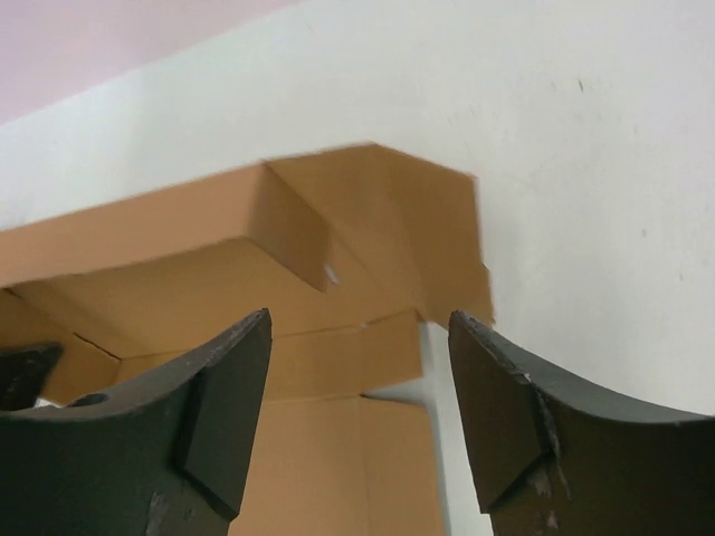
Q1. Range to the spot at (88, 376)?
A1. 383 millimeters

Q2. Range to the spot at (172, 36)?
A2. 566 millimeters

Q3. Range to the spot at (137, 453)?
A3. 63 millimeters

